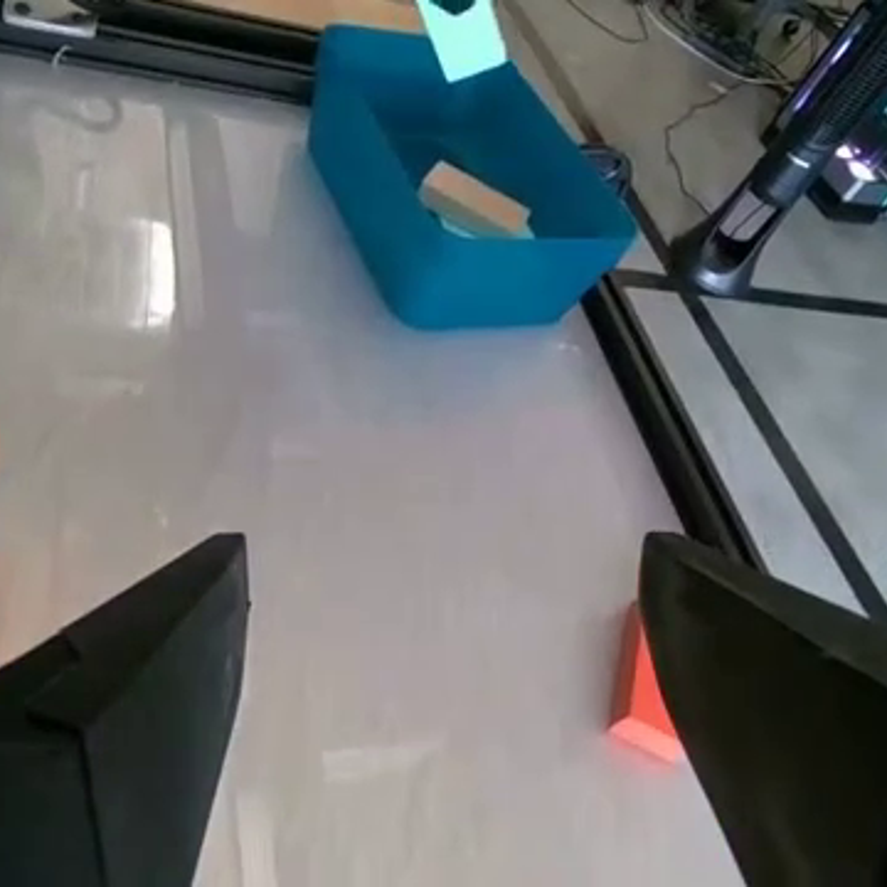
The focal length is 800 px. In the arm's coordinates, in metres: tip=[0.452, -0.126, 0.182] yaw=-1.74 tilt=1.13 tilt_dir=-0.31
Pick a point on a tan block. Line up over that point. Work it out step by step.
Tan block: pixel (476, 203)
Spot straight below the gripper: below the image
Offset right in the image ~ 0.091 m
Offset up in the image ~ 0.338 m
Image right, in the arm's axes = (cos(yaw), sin(yaw)) = (cos(-1.74), sin(-1.74)) = (-0.168, -0.986)
Image up, in the arm's axes = (-sin(yaw), cos(yaw)) = (0.986, -0.168)
Move = offset right * image right + offset up * image up = 0.091 * (-0.168, -0.986) + 0.338 * (0.986, -0.168) = (0.318, -0.147) m
Target = tip + move = (0.452, -0.126) + (0.318, -0.147) = (0.770, -0.273) m
Length of the move = sqrt(0.318**2 + (-0.147)**2) = 0.350 m
Lined up before moving (within 0.02 m)? 0.350 >= 0.02, so no
